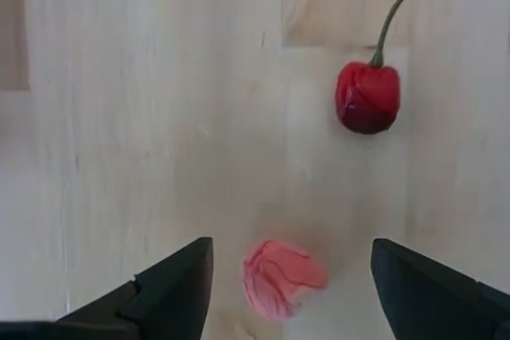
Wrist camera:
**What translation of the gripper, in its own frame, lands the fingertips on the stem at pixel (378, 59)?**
You'd move 29 mm right, 59 mm up and 28 mm forward.

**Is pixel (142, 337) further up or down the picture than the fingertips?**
Pixel (142, 337) is further down in the picture.

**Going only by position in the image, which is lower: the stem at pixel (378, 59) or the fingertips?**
In the image, the fingertips appear lower than the stem at pixel (378, 59).

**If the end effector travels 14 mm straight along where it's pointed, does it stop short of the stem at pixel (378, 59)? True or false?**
True.

